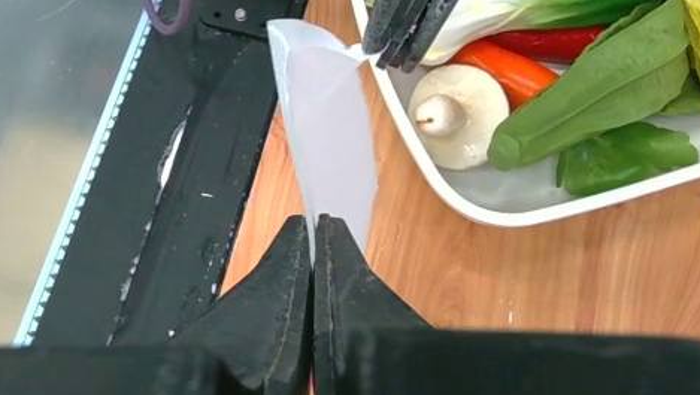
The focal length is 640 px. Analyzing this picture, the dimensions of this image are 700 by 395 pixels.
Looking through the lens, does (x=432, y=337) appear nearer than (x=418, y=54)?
Yes

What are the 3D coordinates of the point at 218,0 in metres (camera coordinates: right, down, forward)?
(-0.111, -0.167, 0.527)

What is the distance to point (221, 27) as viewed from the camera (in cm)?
52.2

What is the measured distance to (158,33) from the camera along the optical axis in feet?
1.705

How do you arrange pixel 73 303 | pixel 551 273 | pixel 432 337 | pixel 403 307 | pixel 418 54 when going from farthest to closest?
pixel 551 273 → pixel 73 303 → pixel 418 54 → pixel 403 307 → pixel 432 337

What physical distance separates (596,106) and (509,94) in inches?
2.53

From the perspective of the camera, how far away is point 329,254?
0.119 m

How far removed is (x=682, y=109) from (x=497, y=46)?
0.481 feet

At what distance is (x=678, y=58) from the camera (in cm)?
47.1

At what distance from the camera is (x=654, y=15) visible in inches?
18.08

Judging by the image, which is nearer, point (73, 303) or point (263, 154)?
point (73, 303)

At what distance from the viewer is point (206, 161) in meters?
0.496

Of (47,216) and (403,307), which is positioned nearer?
(403,307)

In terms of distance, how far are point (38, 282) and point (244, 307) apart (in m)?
0.434

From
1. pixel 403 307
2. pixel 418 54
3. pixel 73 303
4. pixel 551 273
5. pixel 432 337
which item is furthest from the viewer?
pixel 551 273

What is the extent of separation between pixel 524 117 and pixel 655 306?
7.34 inches

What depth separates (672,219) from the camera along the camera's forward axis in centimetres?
51.1

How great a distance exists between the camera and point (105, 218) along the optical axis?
0.479 metres

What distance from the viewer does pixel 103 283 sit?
1.531 ft

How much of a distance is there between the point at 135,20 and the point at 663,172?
431mm

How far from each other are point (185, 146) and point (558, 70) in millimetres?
311

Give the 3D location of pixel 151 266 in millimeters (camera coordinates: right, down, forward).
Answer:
(-149, 51, 474)

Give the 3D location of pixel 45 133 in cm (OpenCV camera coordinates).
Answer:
(-24.3, -5.1, 49.4)
